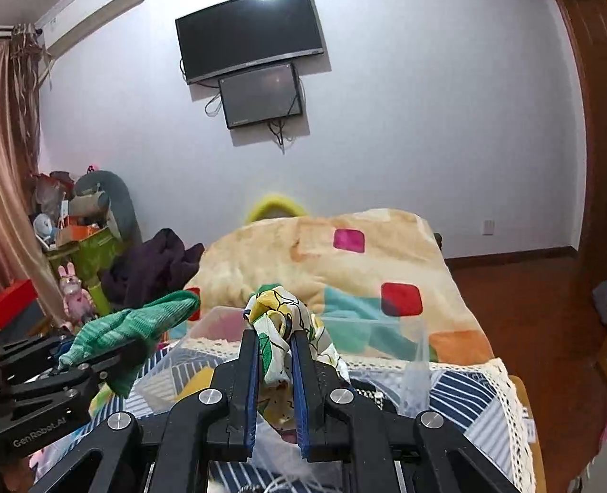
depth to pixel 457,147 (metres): 1.37
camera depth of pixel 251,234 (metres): 0.85
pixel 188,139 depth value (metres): 1.46
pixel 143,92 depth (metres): 1.35
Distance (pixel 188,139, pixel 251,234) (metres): 0.95
